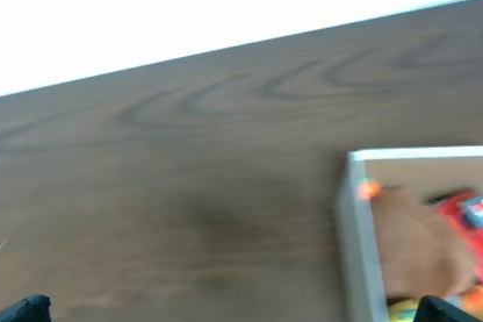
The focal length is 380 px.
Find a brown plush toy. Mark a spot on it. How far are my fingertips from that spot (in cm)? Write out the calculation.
Where the fingertips would meet: pixel (223, 317), depth ≈ 9.5 cm
Brown plush toy: pixel (426, 257), depth ≈ 29.7 cm
Forward = object depth - fingertip depth = 29.7 - 9.5 = 20.2 cm
Right of the fingertips ≈ 15.9 cm
Down from the fingertips ≈ 2.5 cm
Straight-line distance = √(forward² + right² + down²) = √(20.2² + 15.9² + 2.5²) = 25.8 cm
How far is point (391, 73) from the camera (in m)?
0.51
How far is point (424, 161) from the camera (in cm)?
33.4
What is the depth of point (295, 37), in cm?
56.8
